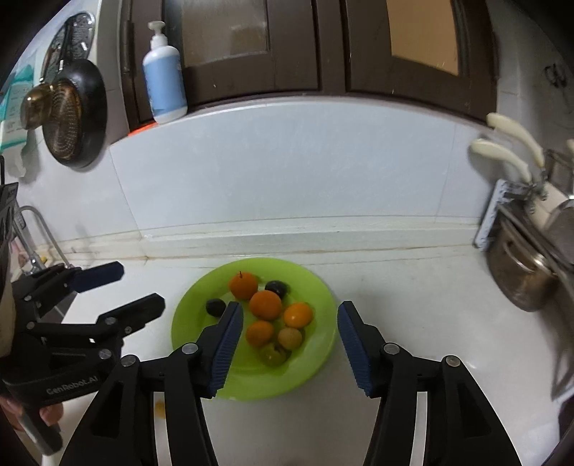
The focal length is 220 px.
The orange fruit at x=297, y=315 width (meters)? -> 0.035
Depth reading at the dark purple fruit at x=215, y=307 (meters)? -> 0.269
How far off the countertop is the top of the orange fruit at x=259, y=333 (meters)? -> 0.031
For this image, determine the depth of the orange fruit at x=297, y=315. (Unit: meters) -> 0.249
